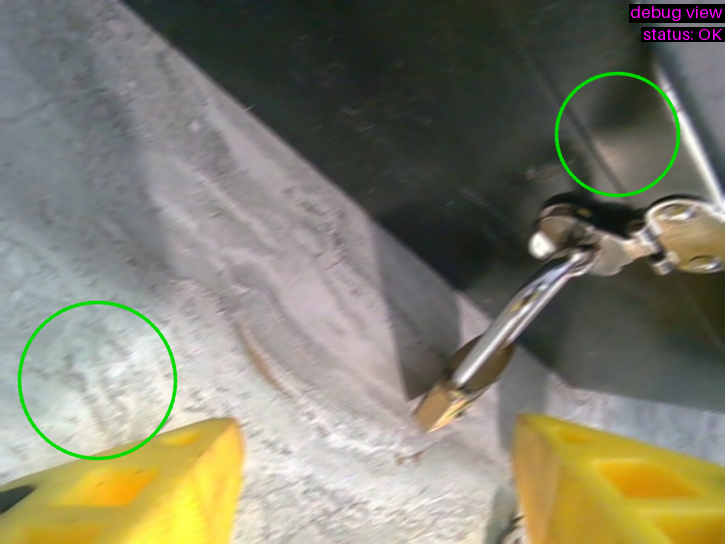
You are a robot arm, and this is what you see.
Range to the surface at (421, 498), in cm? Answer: about 14.3 cm
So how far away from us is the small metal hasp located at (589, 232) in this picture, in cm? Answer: about 8.8 cm
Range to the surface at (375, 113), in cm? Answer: about 9.6 cm
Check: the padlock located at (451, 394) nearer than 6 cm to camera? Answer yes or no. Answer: no
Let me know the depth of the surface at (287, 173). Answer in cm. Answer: about 11.8 cm
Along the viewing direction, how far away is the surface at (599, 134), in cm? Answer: about 7.4 cm
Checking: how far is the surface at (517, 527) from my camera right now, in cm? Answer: about 17.2 cm
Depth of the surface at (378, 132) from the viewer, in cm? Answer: about 10.0 cm
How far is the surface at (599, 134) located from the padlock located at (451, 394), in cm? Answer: about 7.6 cm
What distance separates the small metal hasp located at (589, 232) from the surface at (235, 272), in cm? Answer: about 8.0 cm
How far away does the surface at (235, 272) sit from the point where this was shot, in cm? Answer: about 10.8 cm
